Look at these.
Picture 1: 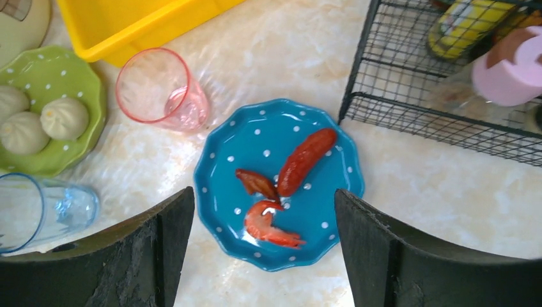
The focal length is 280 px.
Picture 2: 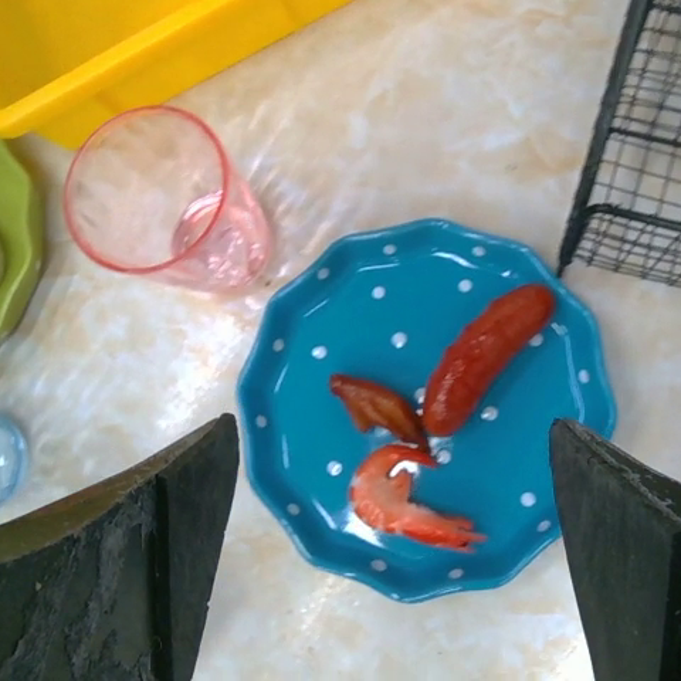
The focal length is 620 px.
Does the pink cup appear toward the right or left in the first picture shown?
Left.
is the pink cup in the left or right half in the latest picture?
Left.
